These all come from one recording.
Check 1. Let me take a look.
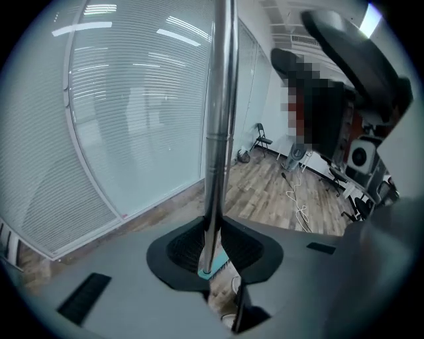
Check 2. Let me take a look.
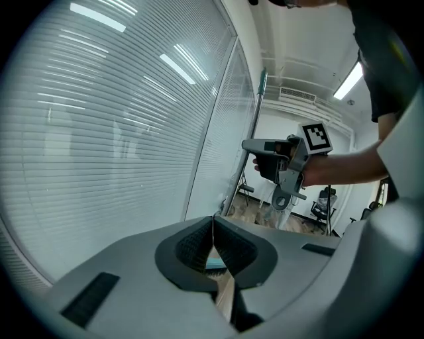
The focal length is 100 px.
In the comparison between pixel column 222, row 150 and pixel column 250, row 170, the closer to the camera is pixel column 222, row 150.
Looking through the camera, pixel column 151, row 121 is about 35.2 centimetres away.
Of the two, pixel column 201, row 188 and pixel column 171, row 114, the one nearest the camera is pixel column 171, row 114.
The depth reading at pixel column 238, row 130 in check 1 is 152.2 centimetres.
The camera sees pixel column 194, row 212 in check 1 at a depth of 89.1 centimetres.
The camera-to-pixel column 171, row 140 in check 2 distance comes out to 47.4 centimetres.
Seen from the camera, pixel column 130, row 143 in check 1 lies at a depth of 53.3 centimetres.
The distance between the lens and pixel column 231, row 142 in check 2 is 116.3 centimetres.
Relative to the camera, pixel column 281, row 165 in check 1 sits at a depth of 196.1 centimetres.
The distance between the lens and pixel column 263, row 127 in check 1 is 229.4 centimetres.
